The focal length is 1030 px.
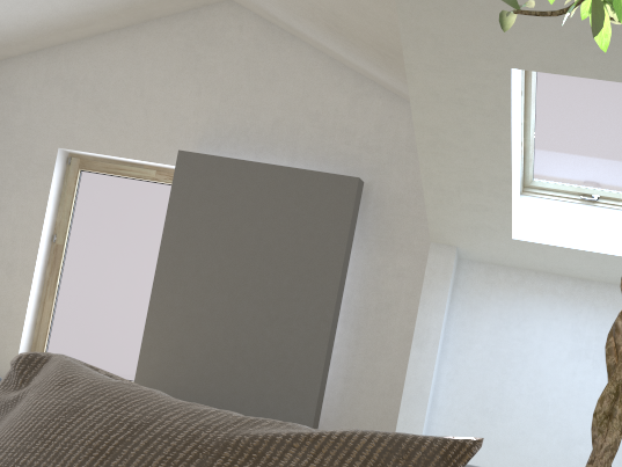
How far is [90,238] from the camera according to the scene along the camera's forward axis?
9.69m

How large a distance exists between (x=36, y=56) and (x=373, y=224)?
355 cm

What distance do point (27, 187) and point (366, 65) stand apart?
11.1 ft

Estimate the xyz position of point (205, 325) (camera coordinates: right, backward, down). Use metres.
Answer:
(-0.88, -8.71, 0.77)

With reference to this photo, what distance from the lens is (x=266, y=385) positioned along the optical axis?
334 inches

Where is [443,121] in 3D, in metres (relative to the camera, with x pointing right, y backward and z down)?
(0.80, -6.27, -0.67)

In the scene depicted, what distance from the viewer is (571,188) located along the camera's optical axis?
281 inches

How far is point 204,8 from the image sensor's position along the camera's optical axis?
9511 mm

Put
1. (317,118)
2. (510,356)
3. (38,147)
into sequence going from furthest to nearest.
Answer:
(38,147) > (317,118) > (510,356)

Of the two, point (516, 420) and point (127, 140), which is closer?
point (516, 420)

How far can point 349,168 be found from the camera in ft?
29.3

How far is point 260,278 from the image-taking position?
8653mm

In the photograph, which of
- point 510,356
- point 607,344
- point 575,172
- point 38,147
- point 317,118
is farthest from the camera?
point 38,147

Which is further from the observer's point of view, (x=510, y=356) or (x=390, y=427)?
(x=390, y=427)

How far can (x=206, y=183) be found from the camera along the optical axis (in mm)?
8909

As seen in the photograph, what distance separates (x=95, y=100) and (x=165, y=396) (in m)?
8.89

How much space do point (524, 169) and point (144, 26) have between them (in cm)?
414

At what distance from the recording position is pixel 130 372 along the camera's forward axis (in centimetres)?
939

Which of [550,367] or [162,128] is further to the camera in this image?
[162,128]

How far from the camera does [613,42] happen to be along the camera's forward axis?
5.25m

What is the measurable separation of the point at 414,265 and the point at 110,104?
3.15 metres

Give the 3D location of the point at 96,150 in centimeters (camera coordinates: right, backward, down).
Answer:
(-191, -958, -73)

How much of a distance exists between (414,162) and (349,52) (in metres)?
1.08
